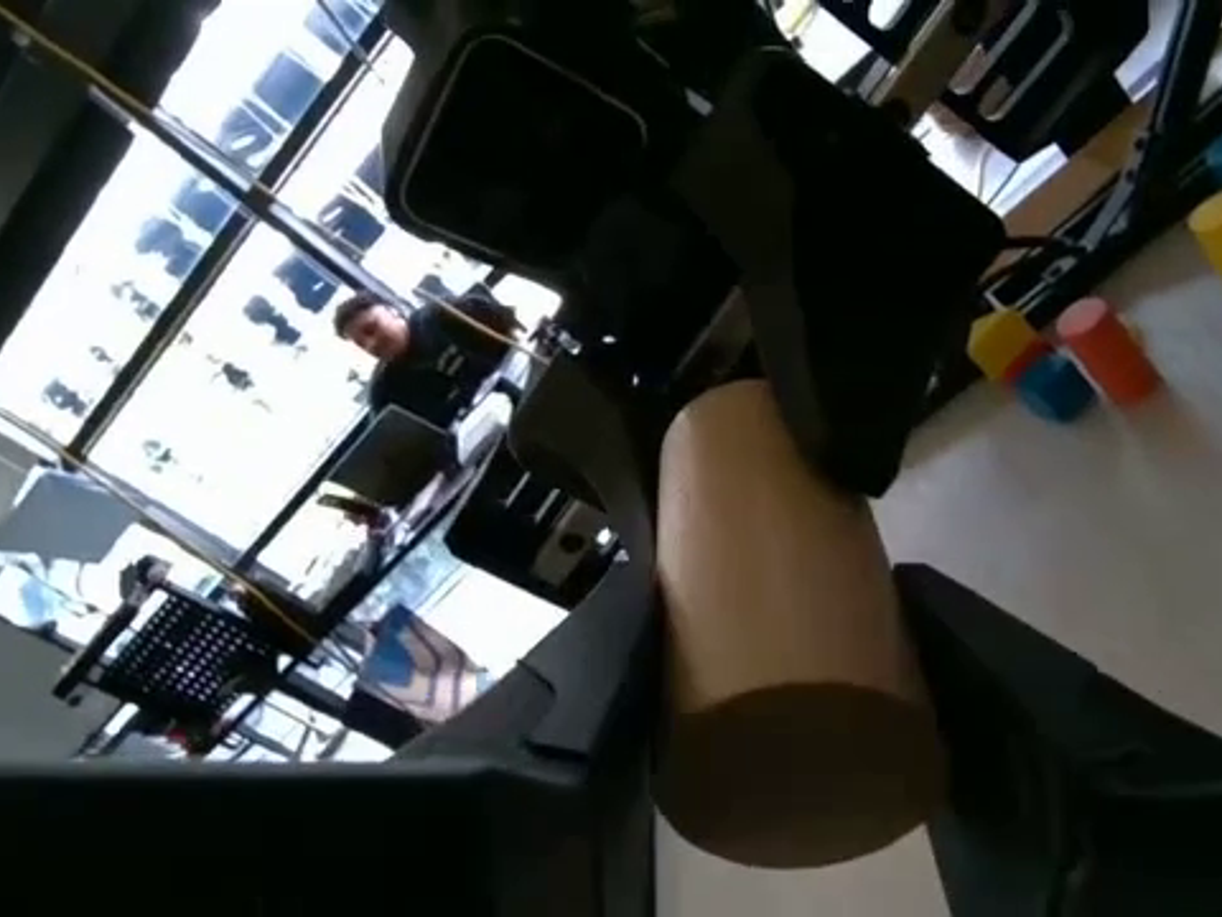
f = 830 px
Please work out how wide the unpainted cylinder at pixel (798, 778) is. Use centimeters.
2.4 centimeters
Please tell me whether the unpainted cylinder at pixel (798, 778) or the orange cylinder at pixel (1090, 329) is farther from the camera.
the orange cylinder
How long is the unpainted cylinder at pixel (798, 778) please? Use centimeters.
4.7 centimeters
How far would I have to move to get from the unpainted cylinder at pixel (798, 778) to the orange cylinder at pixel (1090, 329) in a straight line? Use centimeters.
44.2 centimeters
